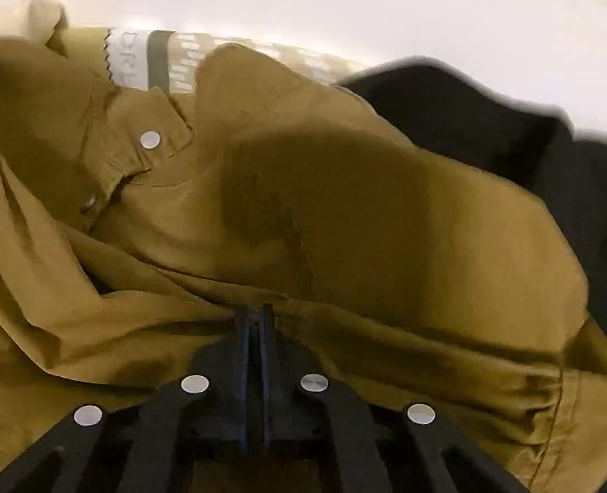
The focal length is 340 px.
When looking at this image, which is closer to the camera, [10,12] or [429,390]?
[429,390]

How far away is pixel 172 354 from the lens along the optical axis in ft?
0.354

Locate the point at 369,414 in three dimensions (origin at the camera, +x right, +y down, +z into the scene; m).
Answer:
(0.016, 0.036, 0.069)

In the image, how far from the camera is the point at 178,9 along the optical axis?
0.223m

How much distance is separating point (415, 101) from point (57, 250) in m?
0.202

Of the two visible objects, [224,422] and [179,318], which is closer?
[224,422]

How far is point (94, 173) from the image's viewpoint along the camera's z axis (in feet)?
0.537

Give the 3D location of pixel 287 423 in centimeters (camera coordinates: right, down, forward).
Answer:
(-0.2, 3.9, 7.0)

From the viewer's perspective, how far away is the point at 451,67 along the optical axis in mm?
213

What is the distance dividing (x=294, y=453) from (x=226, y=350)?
35 mm

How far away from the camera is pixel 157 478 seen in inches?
1.83

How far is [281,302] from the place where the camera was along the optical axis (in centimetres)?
12.5

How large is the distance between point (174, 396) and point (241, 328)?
0.034 meters

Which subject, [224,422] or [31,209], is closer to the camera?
[224,422]

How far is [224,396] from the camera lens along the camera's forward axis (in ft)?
0.245

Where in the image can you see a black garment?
(586,184)

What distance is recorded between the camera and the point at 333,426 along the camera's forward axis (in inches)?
2.53

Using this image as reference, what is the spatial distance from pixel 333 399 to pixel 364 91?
17.3 cm
